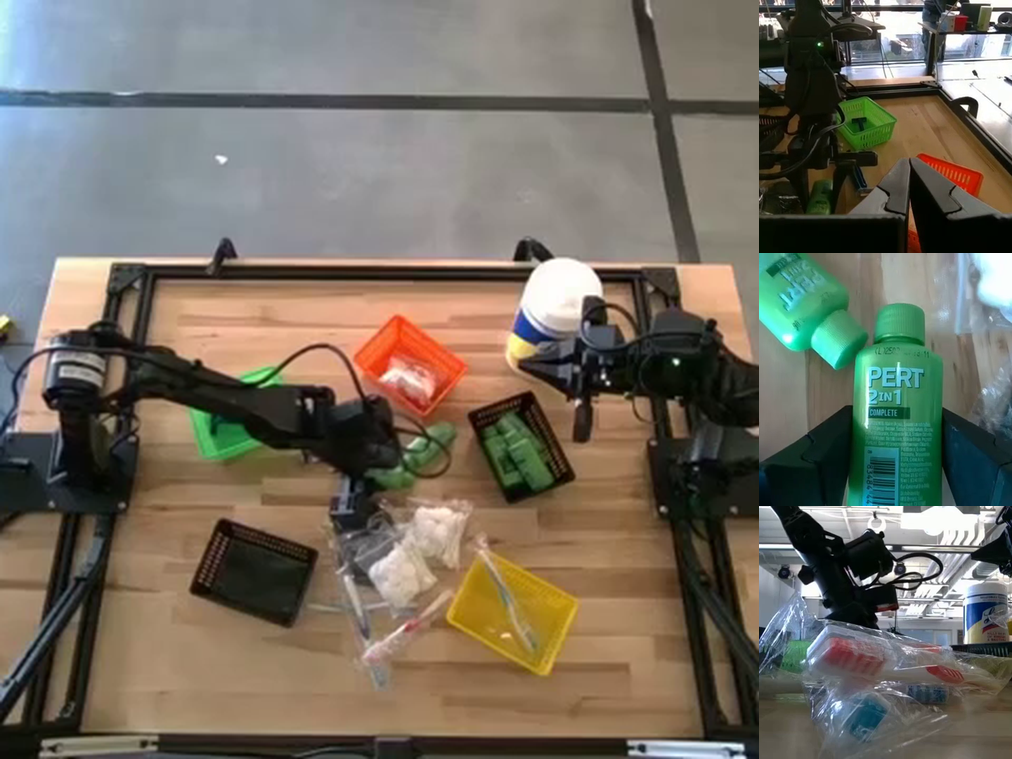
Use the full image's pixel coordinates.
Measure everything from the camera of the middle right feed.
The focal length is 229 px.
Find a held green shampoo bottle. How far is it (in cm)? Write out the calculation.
Location: (897, 408)
Edge pixels: (853, 404), (941, 405)
Apparent size = sqrt((941 - 853)^2 + (405 - 404)^2) = 88 px
True size: about 3.4 cm
Depth = focal length * true size / apparent size = 229 * 3.4 / 88 = 8.8 cm
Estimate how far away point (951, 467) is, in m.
0.086
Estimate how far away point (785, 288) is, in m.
0.089
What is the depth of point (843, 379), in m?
0.108
